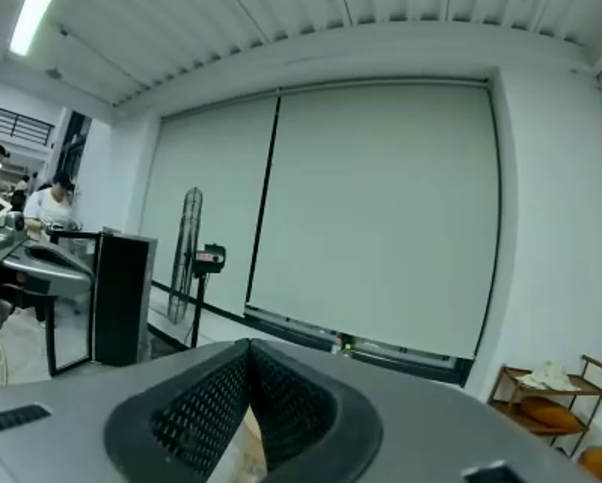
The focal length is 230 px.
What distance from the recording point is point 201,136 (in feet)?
6.968

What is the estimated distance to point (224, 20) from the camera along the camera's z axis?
51.21 inches

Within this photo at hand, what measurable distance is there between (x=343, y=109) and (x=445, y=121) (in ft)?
2.522

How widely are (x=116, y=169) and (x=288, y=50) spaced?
2678 mm

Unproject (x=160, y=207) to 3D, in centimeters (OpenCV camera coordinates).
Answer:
(-160.1, -39.0, 227.3)

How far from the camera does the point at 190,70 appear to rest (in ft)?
6.196

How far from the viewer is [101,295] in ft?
4.029

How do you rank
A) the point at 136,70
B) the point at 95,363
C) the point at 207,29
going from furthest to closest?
the point at 136,70 > the point at 207,29 > the point at 95,363

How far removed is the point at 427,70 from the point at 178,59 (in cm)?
228.2

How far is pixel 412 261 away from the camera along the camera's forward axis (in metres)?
1.493

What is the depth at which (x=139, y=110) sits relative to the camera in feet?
7.484

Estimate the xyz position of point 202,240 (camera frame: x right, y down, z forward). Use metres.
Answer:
(-0.932, -0.003, 2.036)

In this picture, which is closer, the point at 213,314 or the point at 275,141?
the point at 275,141

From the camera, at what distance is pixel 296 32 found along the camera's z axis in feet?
4.794

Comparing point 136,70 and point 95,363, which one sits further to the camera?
point 136,70

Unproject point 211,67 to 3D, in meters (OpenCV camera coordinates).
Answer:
(-0.820, -1.764, 1.804)

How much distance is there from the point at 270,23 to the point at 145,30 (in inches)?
45.12

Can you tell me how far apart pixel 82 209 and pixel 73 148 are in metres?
3.010

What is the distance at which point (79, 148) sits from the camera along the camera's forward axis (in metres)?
3.638

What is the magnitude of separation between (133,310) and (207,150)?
5.468 feet

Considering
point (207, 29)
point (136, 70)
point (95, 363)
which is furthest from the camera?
point (136, 70)

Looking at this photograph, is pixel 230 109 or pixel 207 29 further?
pixel 230 109

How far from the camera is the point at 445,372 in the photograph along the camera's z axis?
4.907 ft
